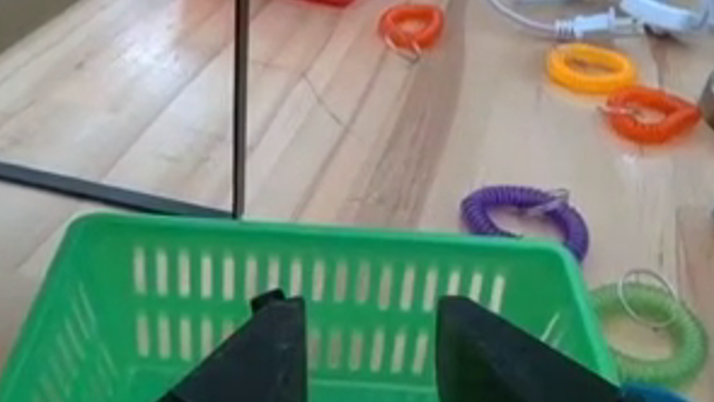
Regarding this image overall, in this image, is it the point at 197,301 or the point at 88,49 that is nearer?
the point at 197,301

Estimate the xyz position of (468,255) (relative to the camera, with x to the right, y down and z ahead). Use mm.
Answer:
(34, 17, 245)

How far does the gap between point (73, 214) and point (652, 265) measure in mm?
250

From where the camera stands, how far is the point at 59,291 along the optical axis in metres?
0.219

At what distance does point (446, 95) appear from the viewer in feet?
1.479

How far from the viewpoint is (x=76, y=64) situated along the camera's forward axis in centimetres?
45.1

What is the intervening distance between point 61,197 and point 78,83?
110mm

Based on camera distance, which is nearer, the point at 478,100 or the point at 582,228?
the point at 582,228

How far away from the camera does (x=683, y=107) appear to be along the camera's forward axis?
1.453ft

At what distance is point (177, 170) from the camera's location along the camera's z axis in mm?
369

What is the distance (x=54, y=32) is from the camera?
487 mm

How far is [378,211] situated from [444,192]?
3.6 cm

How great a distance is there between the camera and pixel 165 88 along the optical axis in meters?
0.436

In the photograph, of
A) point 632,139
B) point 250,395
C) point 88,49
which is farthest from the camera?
point 88,49

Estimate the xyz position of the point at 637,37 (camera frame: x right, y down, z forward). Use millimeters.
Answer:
(189, -110, 543)

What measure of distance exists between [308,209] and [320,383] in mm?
104

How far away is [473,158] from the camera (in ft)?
1.308

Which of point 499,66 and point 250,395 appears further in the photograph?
point 499,66

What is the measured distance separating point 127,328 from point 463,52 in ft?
1.044

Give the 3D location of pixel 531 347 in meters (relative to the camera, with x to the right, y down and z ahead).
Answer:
(0.019, 0.016, 0.088)

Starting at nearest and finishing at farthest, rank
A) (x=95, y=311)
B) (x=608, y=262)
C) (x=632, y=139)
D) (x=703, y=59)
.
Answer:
(x=95, y=311), (x=608, y=262), (x=632, y=139), (x=703, y=59)

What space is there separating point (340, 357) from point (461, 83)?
243mm

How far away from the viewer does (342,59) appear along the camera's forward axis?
0.480 metres
